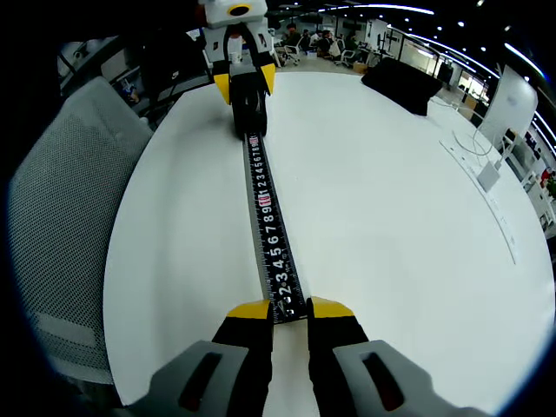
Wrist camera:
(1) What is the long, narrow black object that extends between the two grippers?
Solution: It is the extended blade of a measuring tape.
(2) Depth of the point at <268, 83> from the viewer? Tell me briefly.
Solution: It's 20.7 cm away.
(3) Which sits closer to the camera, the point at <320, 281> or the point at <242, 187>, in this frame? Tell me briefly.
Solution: The point at <320, 281>, it seems.
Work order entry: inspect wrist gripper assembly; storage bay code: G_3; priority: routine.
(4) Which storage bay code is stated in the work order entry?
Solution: G_3
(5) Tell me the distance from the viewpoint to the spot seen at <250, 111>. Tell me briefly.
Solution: Looks like 19.9 cm.
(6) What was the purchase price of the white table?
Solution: The photo cannot show that.
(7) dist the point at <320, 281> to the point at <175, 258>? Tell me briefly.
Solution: Around 12.7 cm, point to point.
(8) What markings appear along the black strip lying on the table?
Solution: The strip bears white numerals and graduation lines, with some red markings.
